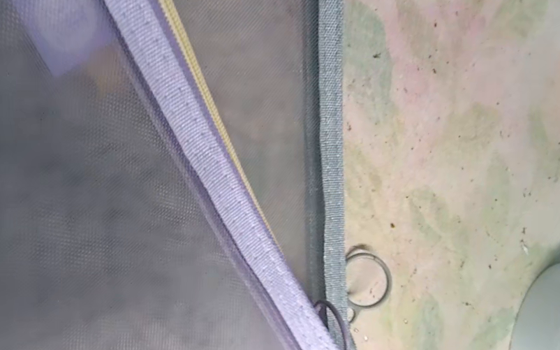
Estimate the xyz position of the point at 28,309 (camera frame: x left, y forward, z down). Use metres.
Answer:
(0.076, 0.126, 0.038)

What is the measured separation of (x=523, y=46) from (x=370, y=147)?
123 millimetres

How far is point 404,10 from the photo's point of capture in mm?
239

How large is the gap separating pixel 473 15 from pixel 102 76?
0.20m

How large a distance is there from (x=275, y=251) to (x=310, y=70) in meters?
0.08

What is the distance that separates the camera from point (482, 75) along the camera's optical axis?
0.28m

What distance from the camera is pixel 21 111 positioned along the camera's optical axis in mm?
124

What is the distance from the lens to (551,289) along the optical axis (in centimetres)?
32.5

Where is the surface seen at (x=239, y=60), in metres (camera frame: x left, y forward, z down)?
(0.017, 0.182, -0.039)

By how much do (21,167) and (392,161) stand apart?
16.9 cm

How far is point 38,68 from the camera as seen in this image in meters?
0.13

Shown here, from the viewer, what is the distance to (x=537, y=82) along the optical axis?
31.4cm

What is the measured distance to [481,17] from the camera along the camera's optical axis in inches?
10.90

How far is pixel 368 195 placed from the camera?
23.2 cm

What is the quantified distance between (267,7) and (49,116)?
0.313 ft

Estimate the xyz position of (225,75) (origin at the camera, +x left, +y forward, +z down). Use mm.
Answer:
(22, 179, -33)

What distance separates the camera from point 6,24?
12.0cm
